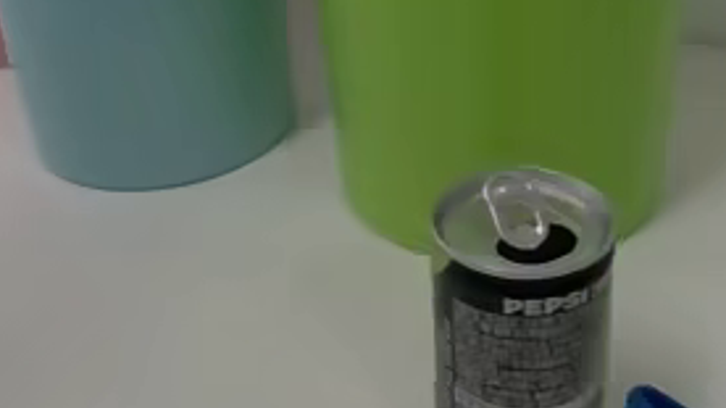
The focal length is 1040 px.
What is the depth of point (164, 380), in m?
0.402
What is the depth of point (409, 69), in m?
0.406
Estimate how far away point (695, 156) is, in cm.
48.9
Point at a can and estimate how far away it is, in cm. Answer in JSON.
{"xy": [519, 346], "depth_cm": 28.8}
